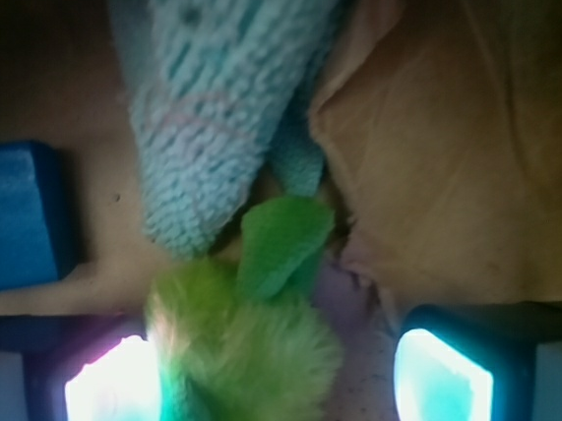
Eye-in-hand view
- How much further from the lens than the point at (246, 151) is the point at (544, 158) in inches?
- approximately 1.3 in
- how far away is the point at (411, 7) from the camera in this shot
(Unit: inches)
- approximately 3.0 in
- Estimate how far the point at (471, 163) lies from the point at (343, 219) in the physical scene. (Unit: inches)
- approximately 1.5 in
